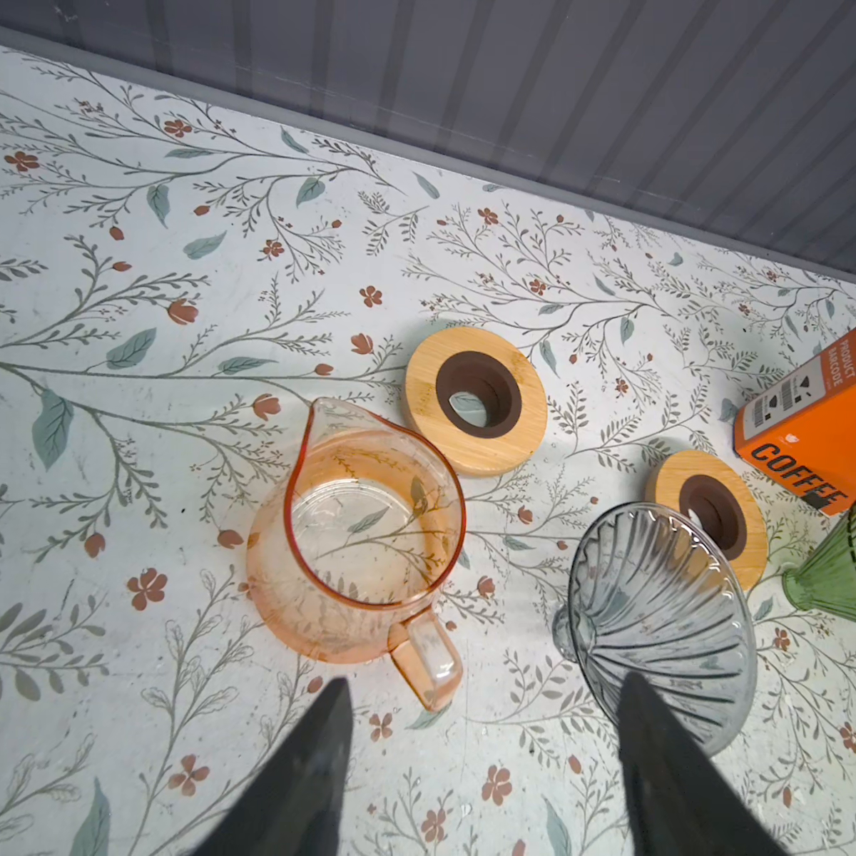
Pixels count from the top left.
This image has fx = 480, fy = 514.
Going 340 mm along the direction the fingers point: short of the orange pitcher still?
no
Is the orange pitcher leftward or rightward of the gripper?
left
